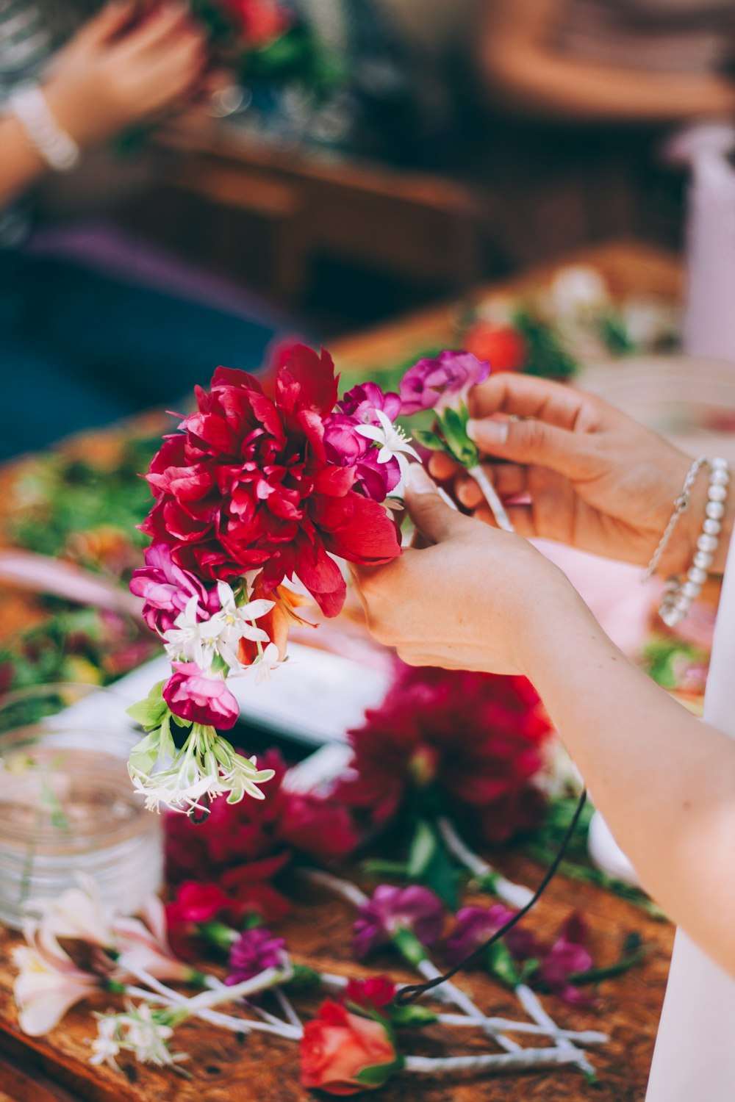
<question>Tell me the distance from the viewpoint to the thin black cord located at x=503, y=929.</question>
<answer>That's 73.7 cm.</answer>
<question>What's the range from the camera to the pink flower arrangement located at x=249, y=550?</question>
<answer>It's 66.7 cm away.</answer>
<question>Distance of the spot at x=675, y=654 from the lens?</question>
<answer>106.4 cm.</answer>
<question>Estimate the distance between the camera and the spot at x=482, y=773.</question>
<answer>Depth: 89.9 cm.</answer>
